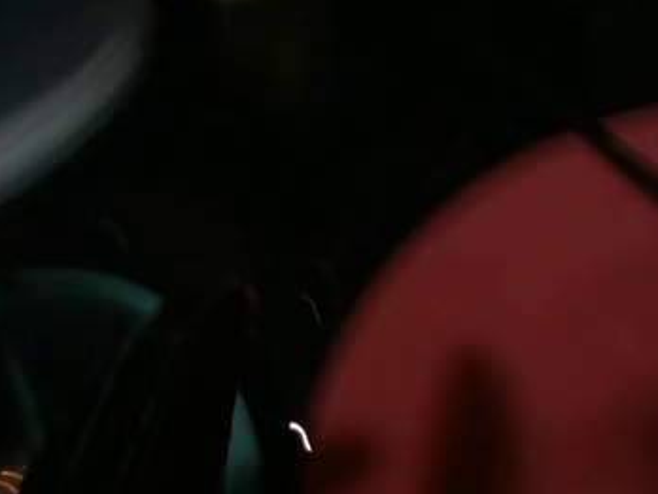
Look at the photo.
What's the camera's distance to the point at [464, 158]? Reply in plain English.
The camera is 27.3 cm from the point at [464, 158].
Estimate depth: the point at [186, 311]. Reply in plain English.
The depth is 9.1 cm.
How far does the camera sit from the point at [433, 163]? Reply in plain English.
27.7 cm from the camera.
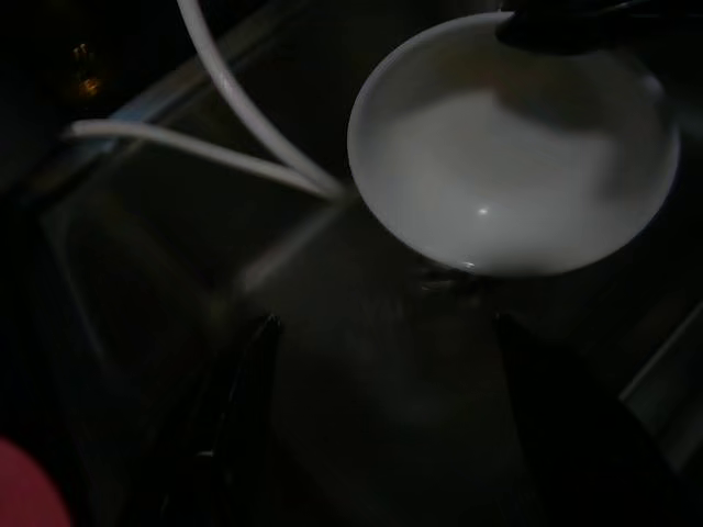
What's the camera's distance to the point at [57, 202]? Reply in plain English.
The camera is 32.0 cm from the point at [57, 202].
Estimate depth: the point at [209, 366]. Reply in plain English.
The depth is 8.2 cm.
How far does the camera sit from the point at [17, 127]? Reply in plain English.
29.2 cm from the camera.
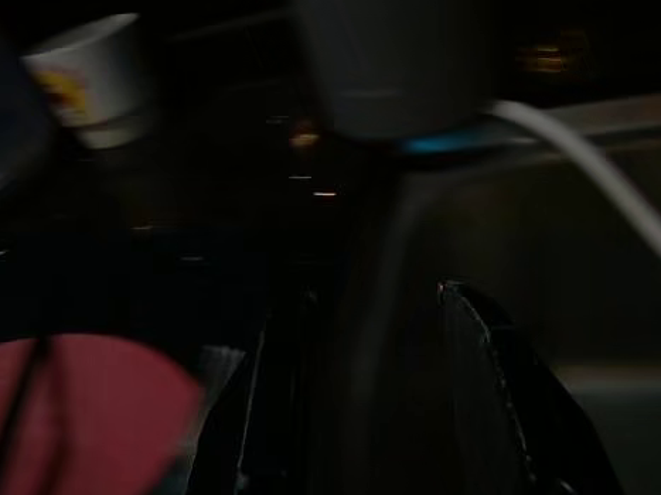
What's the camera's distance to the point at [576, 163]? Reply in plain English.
The camera is 31.3 cm from the point at [576, 163].
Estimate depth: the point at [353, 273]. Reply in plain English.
The depth is 26.6 cm.
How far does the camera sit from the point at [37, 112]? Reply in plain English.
46.4 cm from the camera.
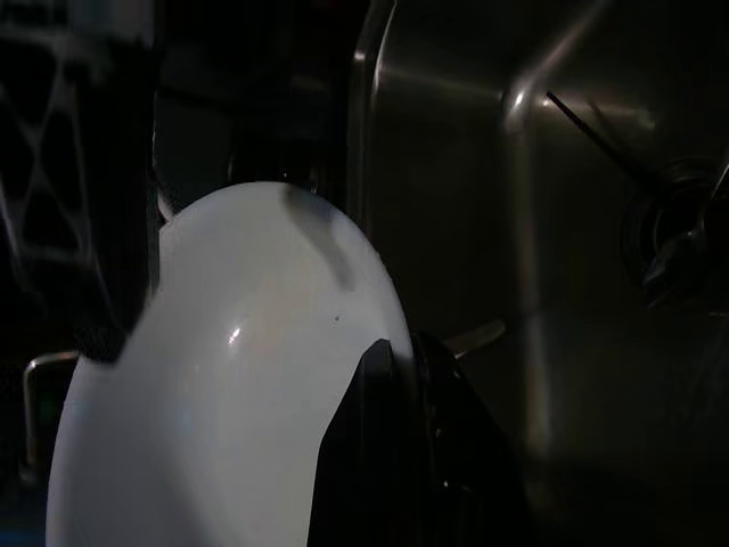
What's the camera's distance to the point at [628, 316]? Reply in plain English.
The camera is 37.3 cm from the point at [628, 316].
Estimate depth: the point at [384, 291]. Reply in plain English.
The depth is 9.7 cm.
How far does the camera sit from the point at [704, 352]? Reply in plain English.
31.6 cm from the camera.
